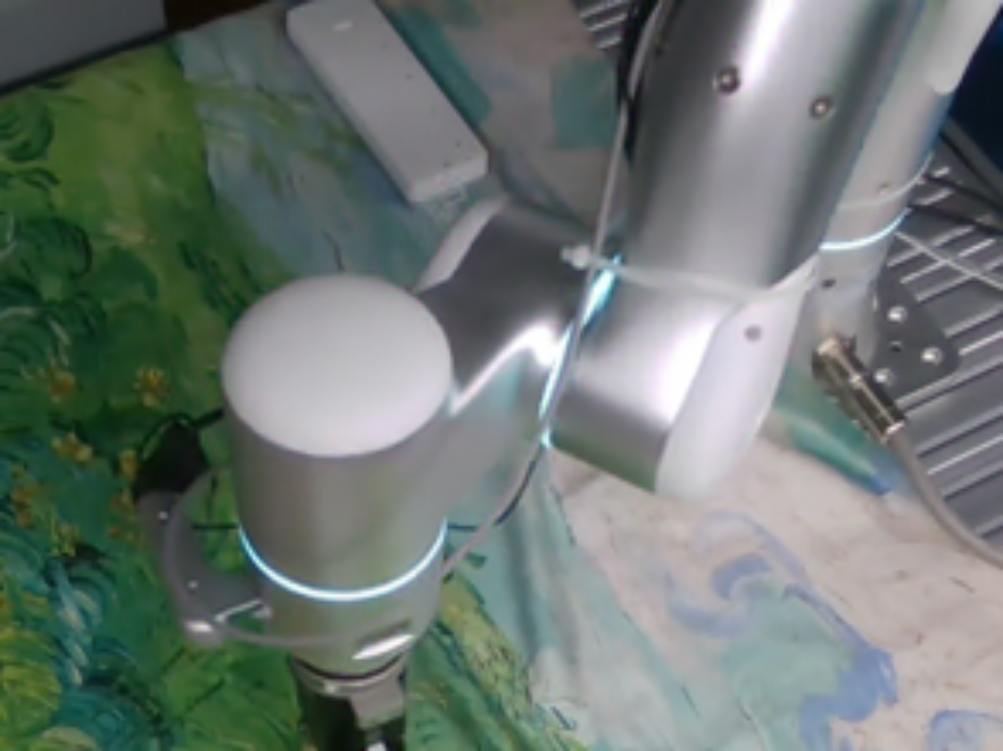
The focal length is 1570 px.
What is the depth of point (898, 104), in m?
0.968
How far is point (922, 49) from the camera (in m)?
0.924
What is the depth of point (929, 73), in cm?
94.5
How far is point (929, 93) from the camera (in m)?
0.966
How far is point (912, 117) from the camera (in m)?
0.982
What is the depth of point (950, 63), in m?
0.938
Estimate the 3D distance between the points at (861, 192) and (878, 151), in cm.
3.6
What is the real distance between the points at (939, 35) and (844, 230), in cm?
17.4
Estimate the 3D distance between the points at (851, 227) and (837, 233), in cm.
1.0
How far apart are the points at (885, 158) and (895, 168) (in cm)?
1.7
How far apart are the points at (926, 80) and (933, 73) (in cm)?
0.7
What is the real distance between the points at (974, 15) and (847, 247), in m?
0.210
